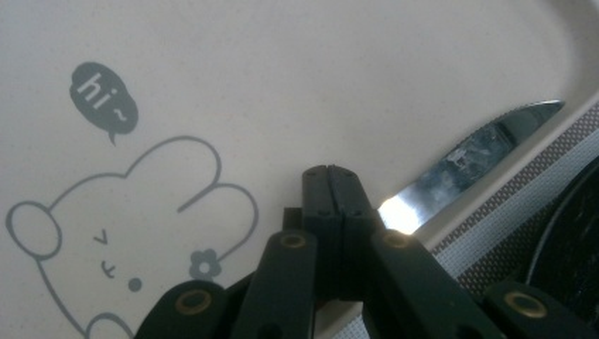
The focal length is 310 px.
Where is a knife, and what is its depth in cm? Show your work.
Position in the image: (406, 209)
Opposite edges: (459, 145), (483, 176)
Size in pixels = sqrt((483 - 459)**2 + (176 - 145)**2) = 39 px
Physical size ~ 1.4 cm
Depth = focal length * physical size / size in pixels = 310 * 1.4 / 39 = 11.1 cm
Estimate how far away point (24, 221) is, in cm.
10.2
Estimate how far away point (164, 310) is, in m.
0.054
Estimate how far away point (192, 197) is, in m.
0.105
